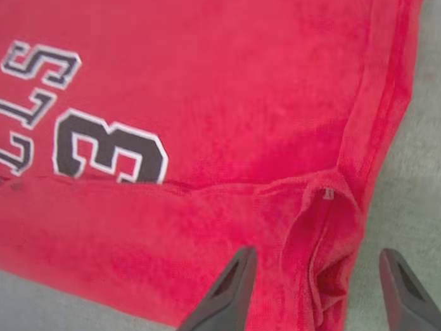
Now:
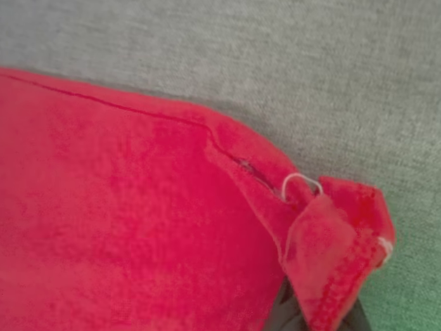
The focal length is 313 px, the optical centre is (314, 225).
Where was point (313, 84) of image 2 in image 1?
out of view
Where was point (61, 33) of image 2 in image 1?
out of view
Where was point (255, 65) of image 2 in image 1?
out of view
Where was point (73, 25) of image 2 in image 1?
out of view
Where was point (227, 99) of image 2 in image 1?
out of view
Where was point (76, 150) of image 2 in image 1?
out of view
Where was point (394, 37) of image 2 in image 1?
out of view
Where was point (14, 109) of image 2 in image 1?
out of view
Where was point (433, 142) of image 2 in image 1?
out of view
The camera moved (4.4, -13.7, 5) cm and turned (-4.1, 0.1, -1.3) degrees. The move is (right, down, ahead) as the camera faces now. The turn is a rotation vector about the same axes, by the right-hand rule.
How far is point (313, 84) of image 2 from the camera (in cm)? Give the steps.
Match in image 1: out of view, so can't triangulate
Depth by eye ~ 10.3 cm
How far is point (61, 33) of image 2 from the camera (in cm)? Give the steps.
Match in image 1: out of view, so can't triangulate
Depth by eye ~ 12.1 cm
